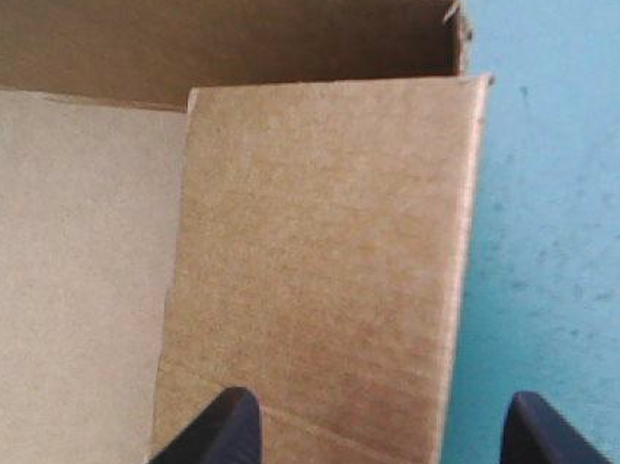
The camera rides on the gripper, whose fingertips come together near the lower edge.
left or right of the gripper, the brown box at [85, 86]?
left

Point the gripper at the brown box: going by the camera picture, up or down?
up

In the approach direction, what's the distance between the fingertips and the brown box?
0.158 m

